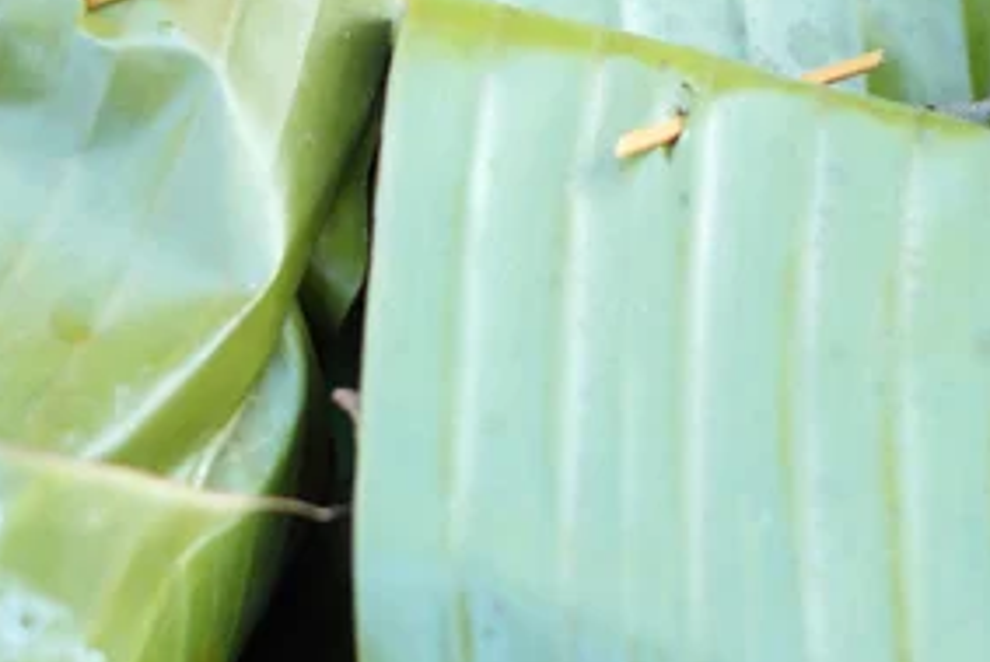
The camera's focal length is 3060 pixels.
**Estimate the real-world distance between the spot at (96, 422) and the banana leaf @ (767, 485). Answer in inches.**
2.7 in.

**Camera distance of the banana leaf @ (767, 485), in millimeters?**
310 mm.

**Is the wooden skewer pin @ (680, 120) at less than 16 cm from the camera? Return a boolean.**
False

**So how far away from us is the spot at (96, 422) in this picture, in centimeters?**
30.7 cm.

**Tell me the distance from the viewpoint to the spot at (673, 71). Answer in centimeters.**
32.4 cm.

